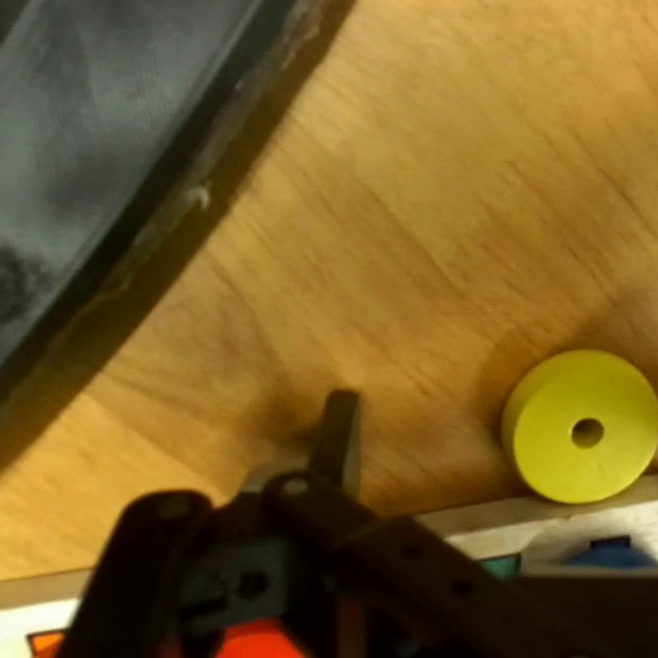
the yellow disc width across: 37 millimetres.
